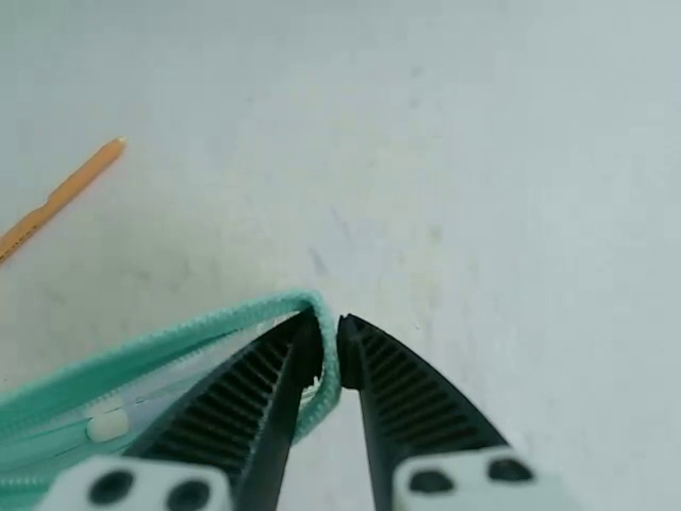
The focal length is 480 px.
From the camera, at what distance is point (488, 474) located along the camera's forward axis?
0.252 feet

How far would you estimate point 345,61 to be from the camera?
33.4cm

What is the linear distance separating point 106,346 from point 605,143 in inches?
13.83

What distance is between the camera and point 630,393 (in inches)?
11.80

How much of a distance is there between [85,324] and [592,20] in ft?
1.30

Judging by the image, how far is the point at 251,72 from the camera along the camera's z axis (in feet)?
1.09

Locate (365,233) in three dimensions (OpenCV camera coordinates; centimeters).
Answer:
(0.9, -1.5, 31.4)

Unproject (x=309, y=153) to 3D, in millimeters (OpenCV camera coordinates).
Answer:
(-29, -69, 323)

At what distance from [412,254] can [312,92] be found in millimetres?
132

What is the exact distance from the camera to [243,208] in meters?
0.32

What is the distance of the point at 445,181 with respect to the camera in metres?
0.32

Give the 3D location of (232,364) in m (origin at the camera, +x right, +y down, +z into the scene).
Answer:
(-0.027, 0.025, 0.110)

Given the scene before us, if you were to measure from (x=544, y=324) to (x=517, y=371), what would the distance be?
0.03 metres

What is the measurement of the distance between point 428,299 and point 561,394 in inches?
3.94

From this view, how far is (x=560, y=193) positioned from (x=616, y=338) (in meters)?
0.10

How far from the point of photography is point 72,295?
0.31m

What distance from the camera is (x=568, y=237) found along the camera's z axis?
315 mm

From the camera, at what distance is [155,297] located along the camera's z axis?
0.31 meters
